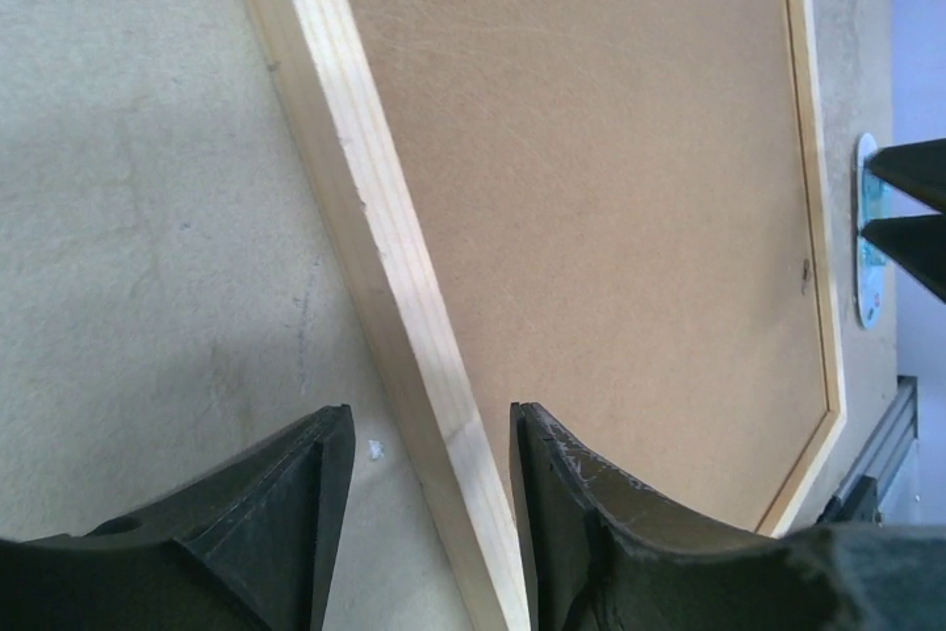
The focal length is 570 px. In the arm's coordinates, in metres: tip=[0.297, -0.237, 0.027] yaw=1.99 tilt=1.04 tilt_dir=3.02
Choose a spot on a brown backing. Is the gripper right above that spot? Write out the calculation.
Brown backing: pixel (593, 117)
Where the gripper would land: (405, 411)
Gap right in the image ≈ 0.093 m
Gap up in the image ≈ 0.105 m
Image right, in the arm's axes = (cos(yaw), sin(yaw)) = (cos(1.99), sin(1.99)) = (-0.407, 0.913)
Image up, in the arm's axes = (-sin(yaw), cos(yaw)) = (-0.913, -0.407)
Move = gap right × image right + gap up × image up = 0.093 × (-0.407, 0.913) + 0.105 × (-0.913, -0.407) = (-0.134, 0.042) m
Target = tip + move = (0.297, -0.237) + (-0.134, 0.042) = (0.163, -0.195) m
Length of the move = √((-0.134)² + 0.042²) = 0.140 m
Lined up (within 0.02 m)? 0.140 ≥ 0.02, so no
